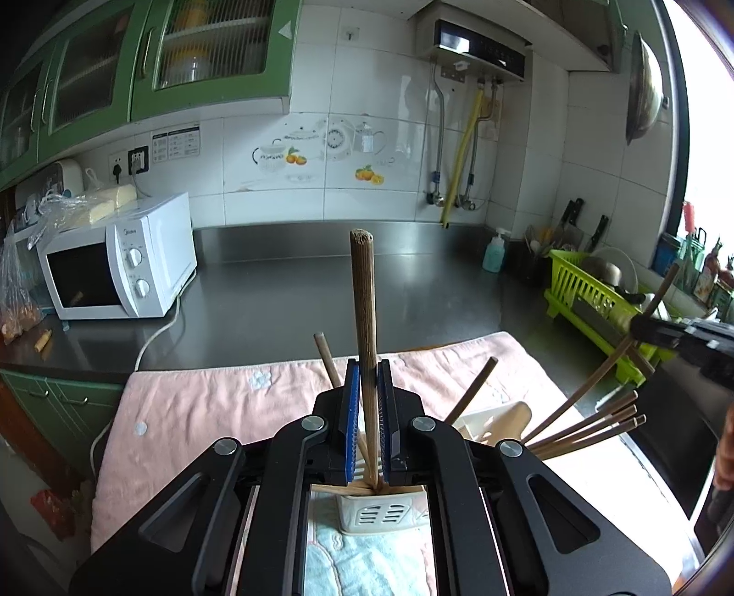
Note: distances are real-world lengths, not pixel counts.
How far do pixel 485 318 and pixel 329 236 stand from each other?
0.55 meters

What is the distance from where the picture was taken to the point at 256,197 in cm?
80.7

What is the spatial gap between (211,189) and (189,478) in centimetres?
91.3

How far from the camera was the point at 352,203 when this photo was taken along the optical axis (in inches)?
35.72

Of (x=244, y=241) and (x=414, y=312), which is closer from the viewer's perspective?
(x=414, y=312)

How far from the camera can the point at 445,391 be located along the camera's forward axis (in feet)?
1.43

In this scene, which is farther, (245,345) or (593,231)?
(593,231)

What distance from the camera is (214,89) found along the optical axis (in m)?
0.38

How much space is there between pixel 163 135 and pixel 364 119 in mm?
654

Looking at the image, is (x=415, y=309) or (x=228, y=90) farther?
(x=415, y=309)

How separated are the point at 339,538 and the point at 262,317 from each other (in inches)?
18.81

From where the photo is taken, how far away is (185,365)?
0.43 m

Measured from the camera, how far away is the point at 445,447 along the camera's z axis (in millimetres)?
69

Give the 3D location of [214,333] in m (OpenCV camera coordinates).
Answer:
(-0.325, 0.077, 0.528)

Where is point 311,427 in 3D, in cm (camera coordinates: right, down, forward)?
(-1.7, 3.9, 7.6)

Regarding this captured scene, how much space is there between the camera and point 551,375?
49.1 centimetres

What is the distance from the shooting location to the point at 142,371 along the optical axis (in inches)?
15.40

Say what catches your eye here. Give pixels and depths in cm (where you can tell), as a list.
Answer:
- white microwave (119,271)
- white utensil holder (380,510): 18.5 cm
